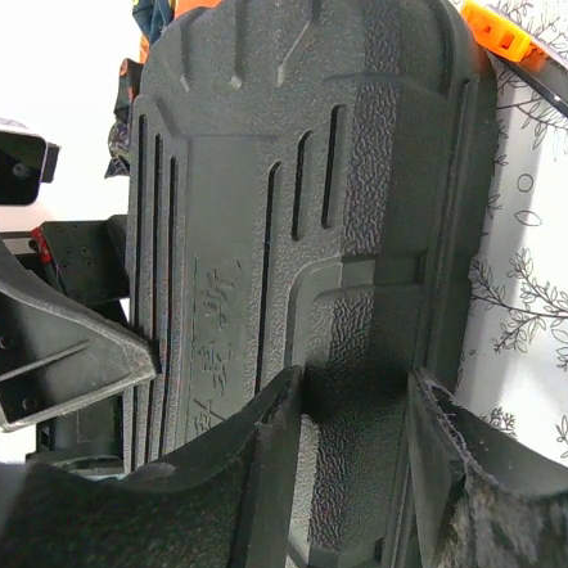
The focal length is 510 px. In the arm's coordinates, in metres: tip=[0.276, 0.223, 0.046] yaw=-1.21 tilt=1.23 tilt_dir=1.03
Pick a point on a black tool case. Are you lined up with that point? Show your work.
Black tool case: at (316, 138)
Spot straight below the gripper: (357, 377)
Offset right in the image: about 0.004 m
Offset up in the image: about 0.067 m
Image right, in the arm's axes = (cos(yaw), sin(yaw)) = (cos(-1.21), sin(-1.21)) = (0.353, -0.936)
Image up, in the arm's axes = (-sin(yaw), cos(yaw)) = (0.936, 0.353)
Move = offset right * image right + offset up * image up = 0.004 * (0.353, -0.936) + 0.067 * (0.936, 0.353) = (0.064, 0.020) m
Goal = tip + move = (0.276, 0.223) + (0.064, 0.020) = (0.340, 0.243) m
Length of the move = sqrt(0.064^2 + 0.020^2) = 0.067 m
Lined up (within 0.02 m)? 0.067 >= 0.02, so no
